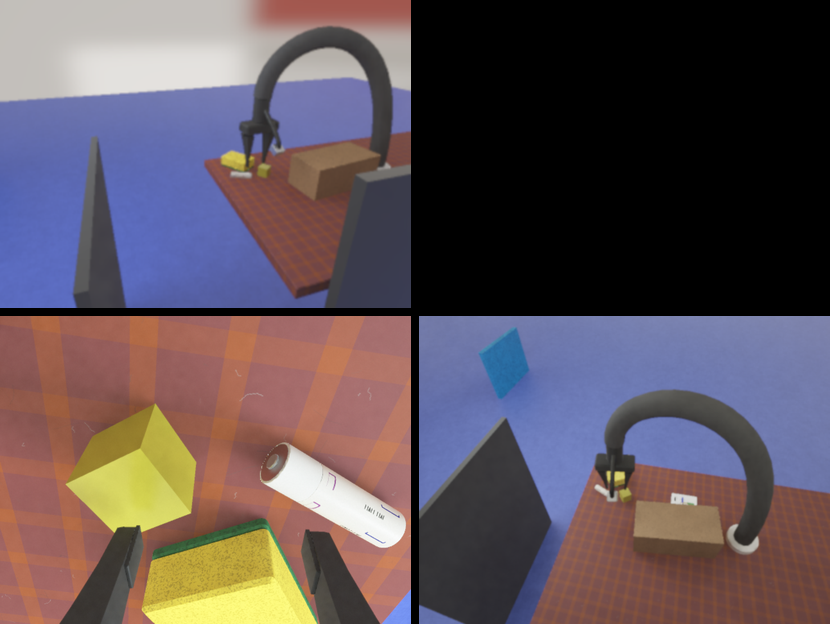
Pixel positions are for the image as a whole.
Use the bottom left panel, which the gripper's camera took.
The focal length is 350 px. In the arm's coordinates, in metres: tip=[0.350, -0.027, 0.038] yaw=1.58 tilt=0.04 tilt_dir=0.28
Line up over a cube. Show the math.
Cube: at (136, 473)
Spot straight below the gripper: (221, 467)
Error right in the image ≈ -0.029 m
Error up in the image ≈ 0.020 m
Image right, in the arm's axes = (cos(yaw), sin(yaw)) = (cos(1.58), sin(1.58)) = (-0.009, 1.000)
Image up, in the arm's axes = (-sin(yaw), cos(yaw)) = (-1.000, -0.009)
Move = error right · image right + error up · image up = -0.029 · (-0.009, 1.000) + 0.020 · (-1.000, -0.009) = (-0.020, -0.029) m
Target = tip + move = (0.350, -0.027) + (-0.020, -0.029) = (0.330, -0.056) m
Distance to move = √((-0.020)² + (-0.029)²) = 0.035 m
Lined up before the move (within 0.02 m)? 0.035 ≥ 0.02, so no
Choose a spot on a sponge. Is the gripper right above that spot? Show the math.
Sponge: at (226, 580)
Spot straight below the gripper: (221, 467)
Error right in the image ≈ 0.002 m
Error up in the image ≈ -0.037 m
Image right, in the arm's axes = (cos(yaw), sin(yaw)) = (cos(1.58), sin(1.58)) = (-0.009, 1.000)
Image up, in the arm's axes = (-sin(yaw), cos(yaw)) = (-1.000, -0.009)
Move = error right · image right + error up · image up = 0.002 · (-0.009, 1.000) + (-0.037) · (-1.000, -0.009) = (0.037, 0.002) m
Target = tip + move = (0.350, -0.027) + (0.037, 0.002) = (0.387, -0.025) m
Distance to move = √(0.037² + 0.002²) = 0.037 m
Lined up (within 0.02 m)? 0.037 ≥ 0.02, so no
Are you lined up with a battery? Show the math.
Battery: at (331, 496)
Spot straight below the gripper: (221, 467)
Error right in the image ≈ 0.042 m
Error up in the image ≈ 0.000 m
Image right, in the arm's axes = (cos(yaw), sin(yaw)) = (cos(1.58), sin(1.58)) = (-0.009, 1.000)
Image up, in the arm's axes = (-sin(yaw), cos(yaw)) = (-1.000, -0.009)
Move = error right · image right + error up · image up = 0.042 · (-0.009, 1.000) + 0.000 · (-1.000, -0.009) = (0.000, 0.042) m
Target = tip + move = (0.350, -0.027) + (0.000, 0.042) = (0.350, 0.015) m
Distance to move = √(0.000² + 0.042²) = 0.042 m
Lined up (within 0.02 m)? 0.042 ≥ 0.02, so no
